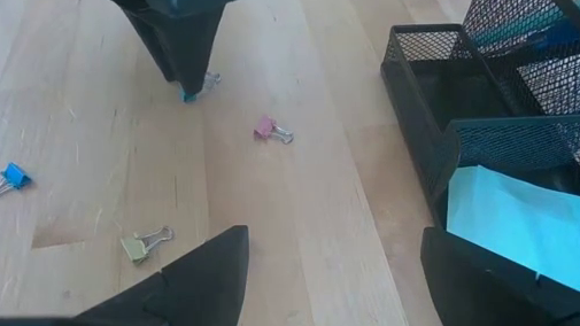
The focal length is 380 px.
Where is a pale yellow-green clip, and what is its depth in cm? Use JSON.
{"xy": [136, 245], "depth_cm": 19.8}
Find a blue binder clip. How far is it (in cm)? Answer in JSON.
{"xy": [13, 180], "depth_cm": 21.5}
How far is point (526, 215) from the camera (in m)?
0.210
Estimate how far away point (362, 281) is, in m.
0.196
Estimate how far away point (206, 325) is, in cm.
7.4
